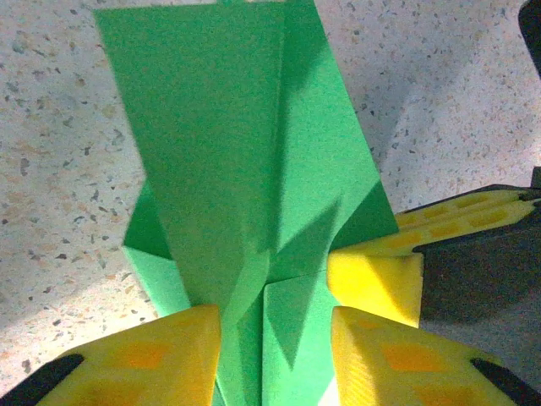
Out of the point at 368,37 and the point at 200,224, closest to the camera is the point at 200,224.
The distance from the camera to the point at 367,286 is 10.2 cm.
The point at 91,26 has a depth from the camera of 10.0 cm.
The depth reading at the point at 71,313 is 10.6 cm.
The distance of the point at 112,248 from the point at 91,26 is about 7.0 cm.
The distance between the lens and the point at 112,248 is 11.0 cm.
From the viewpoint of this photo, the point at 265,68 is 9.9 cm away.
